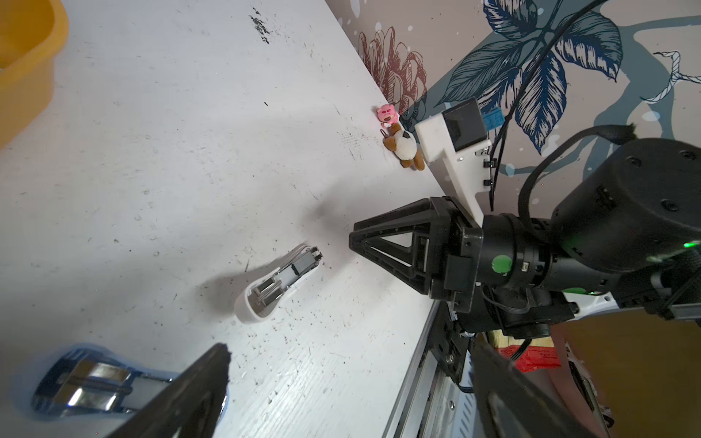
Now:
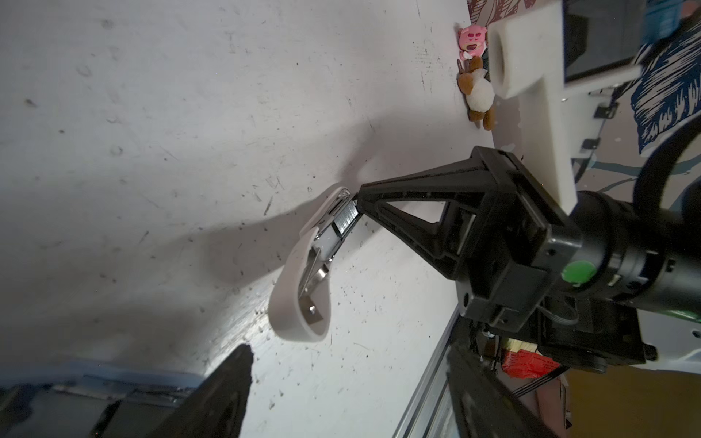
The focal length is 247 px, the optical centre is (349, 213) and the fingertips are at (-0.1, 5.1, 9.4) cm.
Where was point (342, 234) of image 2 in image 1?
[300, 272]
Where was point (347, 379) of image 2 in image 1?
[330, 381]
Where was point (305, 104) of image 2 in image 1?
[262, 197]
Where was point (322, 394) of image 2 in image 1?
[309, 393]
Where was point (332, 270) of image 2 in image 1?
[301, 300]
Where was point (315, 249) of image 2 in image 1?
[275, 280]
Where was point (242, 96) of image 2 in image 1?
[220, 203]
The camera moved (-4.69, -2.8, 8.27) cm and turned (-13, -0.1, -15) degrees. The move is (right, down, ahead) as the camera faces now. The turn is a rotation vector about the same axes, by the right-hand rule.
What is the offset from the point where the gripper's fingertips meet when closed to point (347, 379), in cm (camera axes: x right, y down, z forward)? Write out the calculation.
In image 1: (330, 381)
Lens distortion: small
Corrected for the turn = (330, 381) rotated by (13, 0.1, 15) degrees = (301, 300)
Shift in y = 300 − 379 = -79 px
Pixels from centre = 300 − 213 = 87 px
Depth = (focal length × move down − pixels from centre × move ahead) ÷ shift = (247 × (-2.8) − 87 × 8.27) ÷ (-79) = (-691.6 − 719.49) ÷ (-79) = -1411.09 ÷ (-79) = 17.9 cm
Right of the camera ≈ -0.1 cm
Down from the camera ≈ 11.3 cm
From the fingertips = (right, down, depth) − fingertips = (-0.1, 11.3, 17.9) − (-0.1, 5.1, 9.4) = (0.0, 6.2, 8.5) cm
Is that point where the fingertips would close? no
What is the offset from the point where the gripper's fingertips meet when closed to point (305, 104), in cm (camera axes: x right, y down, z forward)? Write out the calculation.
In image 1: (262, 197)
Lens distortion: small
Corrected for the turn = (262, 197) rotated by (13, 0.1, 15) degrees = (273, 116)
Shift in x = 273 − 305 = -32 px
Pixels from centre = 273 − 349 = -76 px
Depth = (focal length × move right − pixels from centre × move ahead) ÷ shift = (247 × (-4.69) − (-76) × 8.27) ÷ (-32) = (-1158.43 − (-628.52)) ÷ (-32) = -529.91 ÷ (-32) = 16.6 cm
Right of the camera ≈ -2.9 cm
Down from the camera ≈ -6.9 cm
From the fingertips = (right, down, depth) − fingertips = (-2.9, -6.9, 16.6) − (-0.1, 5.1, 9.4) = (-2.8, -12.0, 7.2) cm
Is that point where the fingertips would close? no
